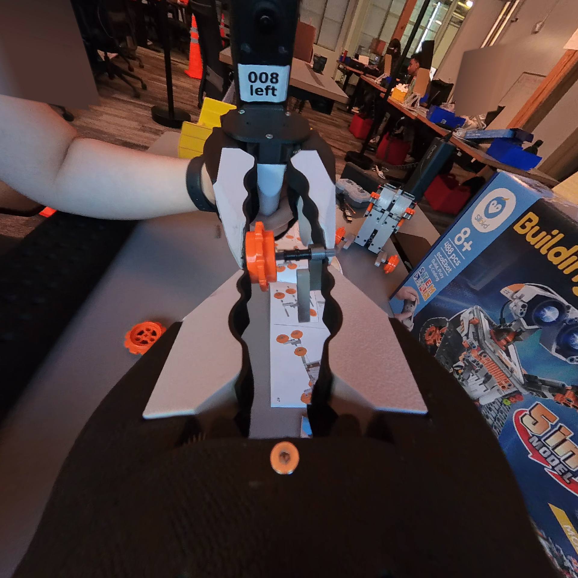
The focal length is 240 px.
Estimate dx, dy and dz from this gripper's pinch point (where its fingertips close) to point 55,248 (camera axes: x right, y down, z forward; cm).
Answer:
(-27.9, -3.6, 13.9)

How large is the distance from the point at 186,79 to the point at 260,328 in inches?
200.19

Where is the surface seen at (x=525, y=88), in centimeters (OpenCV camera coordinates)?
(431.8, -366.3, 443.4)

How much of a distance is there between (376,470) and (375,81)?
496.7 cm

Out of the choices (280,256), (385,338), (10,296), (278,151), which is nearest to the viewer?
(385,338)

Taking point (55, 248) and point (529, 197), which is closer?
point (529, 197)

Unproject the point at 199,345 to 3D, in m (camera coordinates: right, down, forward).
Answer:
(-0.030, 0.019, 0.082)

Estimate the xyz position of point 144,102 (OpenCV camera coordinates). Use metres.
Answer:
(-1.596, -2.058, 2.676)

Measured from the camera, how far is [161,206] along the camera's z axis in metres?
0.320

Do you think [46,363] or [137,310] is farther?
[137,310]

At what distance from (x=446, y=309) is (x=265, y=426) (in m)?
0.248

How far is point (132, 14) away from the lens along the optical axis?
371.8 centimetres

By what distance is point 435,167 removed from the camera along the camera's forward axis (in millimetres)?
614

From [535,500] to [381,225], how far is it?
398mm

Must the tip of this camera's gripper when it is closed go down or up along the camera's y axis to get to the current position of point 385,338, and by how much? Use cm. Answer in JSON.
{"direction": "down", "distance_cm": 3.0}

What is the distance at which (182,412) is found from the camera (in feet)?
0.205

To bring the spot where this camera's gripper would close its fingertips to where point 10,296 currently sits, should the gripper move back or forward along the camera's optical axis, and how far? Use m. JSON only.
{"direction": "forward", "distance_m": 0.089}

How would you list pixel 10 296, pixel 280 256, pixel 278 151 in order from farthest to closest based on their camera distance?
pixel 10 296 > pixel 278 151 > pixel 280 256

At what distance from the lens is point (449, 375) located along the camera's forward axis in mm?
71

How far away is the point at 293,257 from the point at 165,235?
0.323 metres

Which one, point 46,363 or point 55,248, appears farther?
point 55,248

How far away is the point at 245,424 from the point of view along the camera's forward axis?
0.236 meters

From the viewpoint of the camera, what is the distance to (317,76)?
1.772 meters

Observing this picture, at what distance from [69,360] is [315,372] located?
254 millimetres

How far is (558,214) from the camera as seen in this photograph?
0.202m

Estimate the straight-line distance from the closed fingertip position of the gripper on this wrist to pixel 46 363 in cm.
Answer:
25.4

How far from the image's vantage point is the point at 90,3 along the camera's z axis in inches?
86.28
